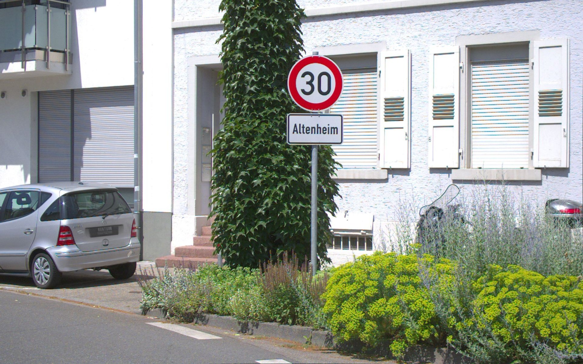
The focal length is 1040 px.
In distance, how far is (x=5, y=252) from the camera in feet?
53.7

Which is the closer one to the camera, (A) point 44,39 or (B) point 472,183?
(B) point 472,183

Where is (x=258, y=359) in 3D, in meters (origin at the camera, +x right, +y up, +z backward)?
(-0.28, -1.61, -9.28)

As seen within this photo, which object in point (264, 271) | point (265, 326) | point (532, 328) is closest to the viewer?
point (532, 328)

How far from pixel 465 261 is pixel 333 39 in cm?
830

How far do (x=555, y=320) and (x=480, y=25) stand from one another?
28.5 ft

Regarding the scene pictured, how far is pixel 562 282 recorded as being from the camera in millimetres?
8675

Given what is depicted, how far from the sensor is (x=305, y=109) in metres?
11.0

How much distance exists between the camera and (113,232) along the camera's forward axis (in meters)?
16.0

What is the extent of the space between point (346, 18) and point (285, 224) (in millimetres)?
6500

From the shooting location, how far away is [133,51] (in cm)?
1975

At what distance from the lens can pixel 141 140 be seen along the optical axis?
1991 cm

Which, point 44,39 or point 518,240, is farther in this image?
point 44,39

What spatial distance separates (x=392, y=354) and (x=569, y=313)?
1736 millimetres

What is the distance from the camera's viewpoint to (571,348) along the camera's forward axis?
7879 mm

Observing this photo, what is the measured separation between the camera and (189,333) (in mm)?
10875

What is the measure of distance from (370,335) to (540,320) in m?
1.59

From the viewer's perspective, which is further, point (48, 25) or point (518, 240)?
point (48, 25)

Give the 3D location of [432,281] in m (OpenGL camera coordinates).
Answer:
(1.16, -0.83, -8.44)

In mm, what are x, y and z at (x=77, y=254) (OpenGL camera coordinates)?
(-3137, -1120, -15404)

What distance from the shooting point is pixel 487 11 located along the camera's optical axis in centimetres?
1587

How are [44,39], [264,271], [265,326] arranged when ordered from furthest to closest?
[44,39] → [264,271] → [265,326]

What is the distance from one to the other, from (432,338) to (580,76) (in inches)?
298
